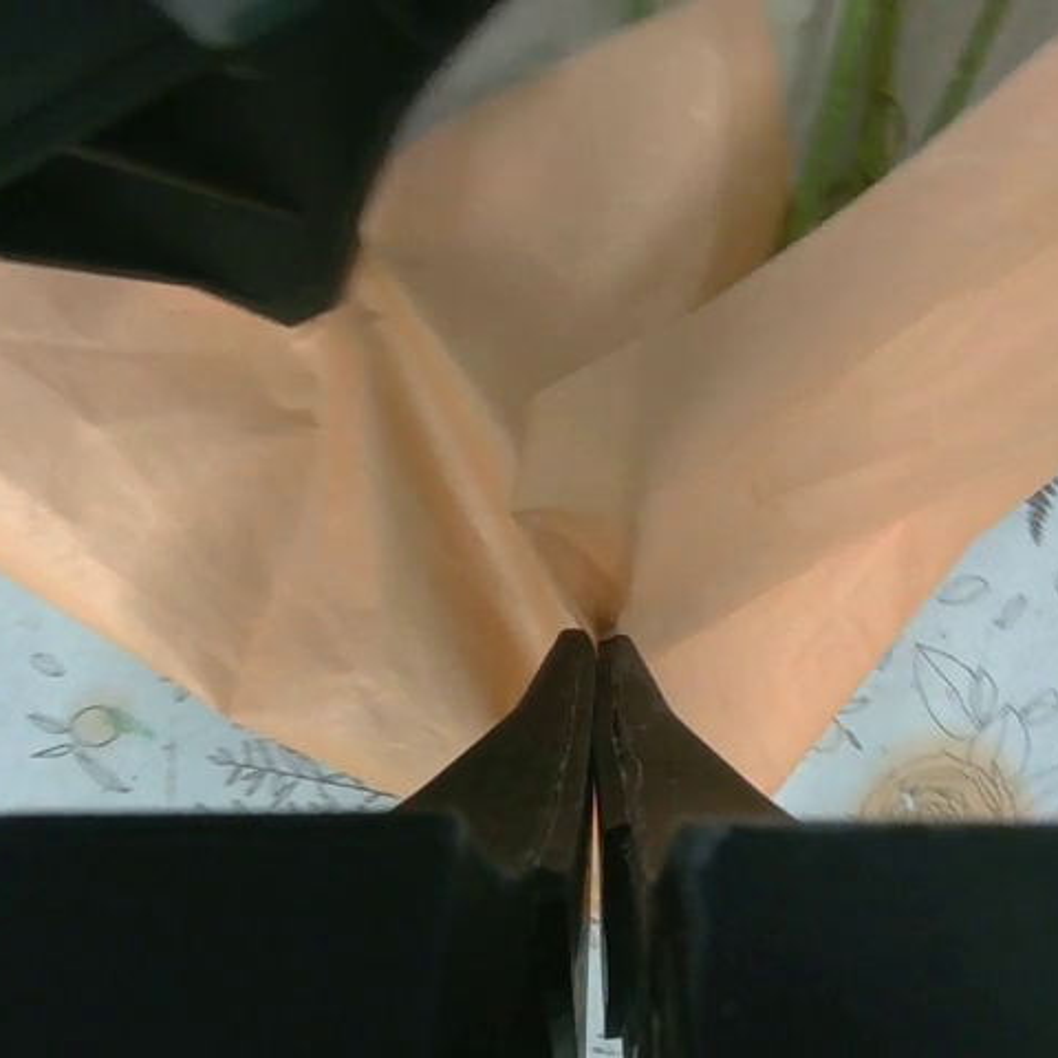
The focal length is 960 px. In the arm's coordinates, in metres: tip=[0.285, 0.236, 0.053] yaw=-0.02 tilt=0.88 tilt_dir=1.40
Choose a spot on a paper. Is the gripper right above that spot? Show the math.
Paper: at (329, 505)
Spot straight below the gripper: (555, 627)
Offset right in the picture ≈ -0.046 m
Offset up in the picture ≈ 0.025 m
Picture right, in the arm's axes = (cos(yaw), sin(yaw)) = (cos(-0.02), sin(-0.02)) = (1.000, -0.020)
Picture up, in the arm's axes = (-sin(yaw), cos(yaw)) = (0.020, 1.000)
Move = offset right · picture right + offset up · picture up = -0.046 · (1.000, -0.020) + 0.025 · (0.020, 1.000) = (-0.045, 0.026) m
Goal = tip + move = (0.285, 0.236) + (-0.045, 0.026) = (0.240, 0.262) m
Distance to move = √((-0.045)² + 0.026²) = 0.052 m
Lined up (within 0.02 m)? 0.052 ≥ 0.02, so no
